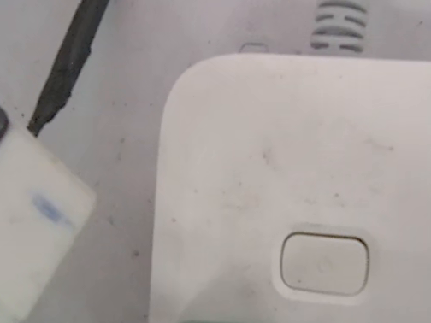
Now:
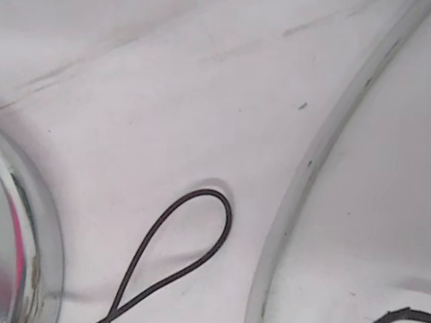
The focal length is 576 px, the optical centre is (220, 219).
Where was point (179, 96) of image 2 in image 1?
out of view
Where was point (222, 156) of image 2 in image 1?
out of view
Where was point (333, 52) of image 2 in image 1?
out of view
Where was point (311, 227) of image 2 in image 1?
out of view
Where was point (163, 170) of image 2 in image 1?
out of view
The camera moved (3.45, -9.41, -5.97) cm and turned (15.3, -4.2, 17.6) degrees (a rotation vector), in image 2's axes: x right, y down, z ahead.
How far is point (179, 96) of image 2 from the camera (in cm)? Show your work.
Same point in image 1: out of view, so can't triangulate
Estimated depth ≈ 24.7 cm
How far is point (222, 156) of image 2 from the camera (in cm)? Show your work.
Same point in image 1: out of view, so can't triangulate
Estimated depth ≈ 23.8 cm
